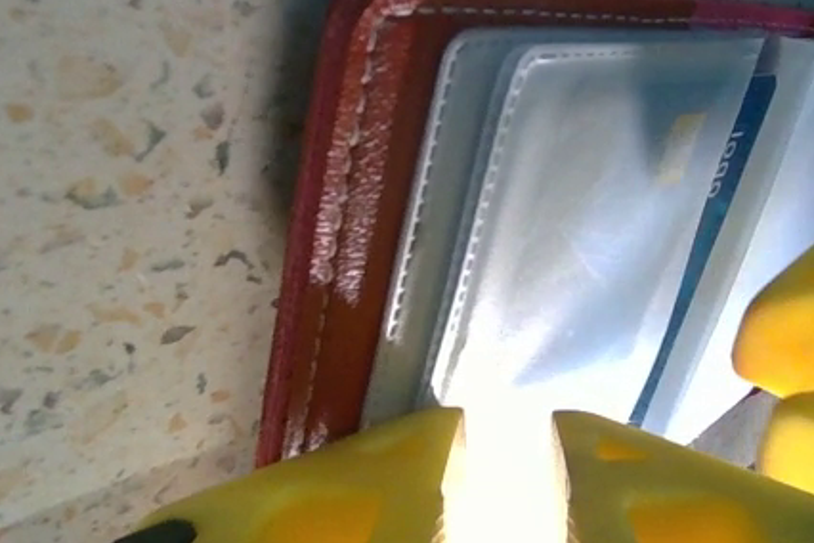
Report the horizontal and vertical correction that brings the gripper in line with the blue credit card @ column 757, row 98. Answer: Move 3.9cm to the right and 3.0cm up to align with the blue credit card @ column 757, row 98.
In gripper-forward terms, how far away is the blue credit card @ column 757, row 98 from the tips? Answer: 4.3cm from the fingertips.
